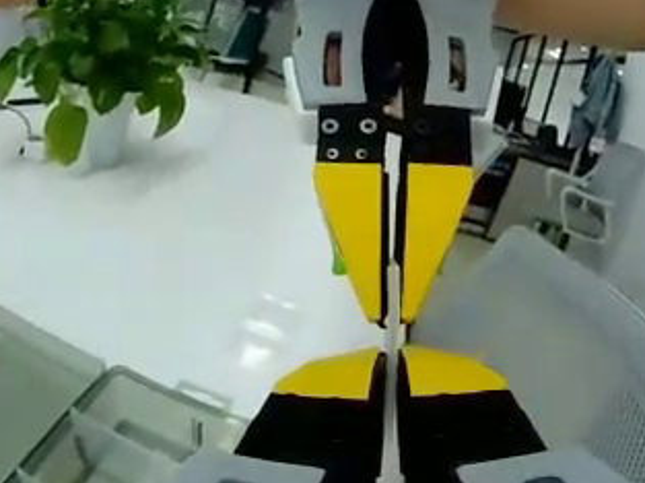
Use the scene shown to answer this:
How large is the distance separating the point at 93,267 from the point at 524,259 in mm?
406

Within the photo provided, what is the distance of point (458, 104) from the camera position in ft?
0.425

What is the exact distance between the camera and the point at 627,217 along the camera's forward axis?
1.960 meters

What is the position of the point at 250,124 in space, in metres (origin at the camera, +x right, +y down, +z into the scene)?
(-0.216, -0.333, 1.228)

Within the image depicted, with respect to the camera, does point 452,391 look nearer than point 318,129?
Yes

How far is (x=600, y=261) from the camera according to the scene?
7.009ft

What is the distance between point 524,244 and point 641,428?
205 millimetres

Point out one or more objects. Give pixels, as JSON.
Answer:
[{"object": "box", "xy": [29, 438]}]

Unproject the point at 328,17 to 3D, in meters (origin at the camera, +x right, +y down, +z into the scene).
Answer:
(0.001, -0.082, 0.146)

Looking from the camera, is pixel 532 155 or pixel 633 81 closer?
pixel 633 81

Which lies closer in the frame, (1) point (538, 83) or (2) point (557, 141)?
(2) point (557, 141)

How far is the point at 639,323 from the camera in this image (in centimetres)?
21.2

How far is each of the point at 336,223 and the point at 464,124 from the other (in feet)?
0.167

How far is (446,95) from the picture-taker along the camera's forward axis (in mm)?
131

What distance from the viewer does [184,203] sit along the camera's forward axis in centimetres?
60.9

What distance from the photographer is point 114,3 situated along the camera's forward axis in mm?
518

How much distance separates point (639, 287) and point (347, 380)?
7.448 ft

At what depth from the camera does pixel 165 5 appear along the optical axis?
22.00 inches
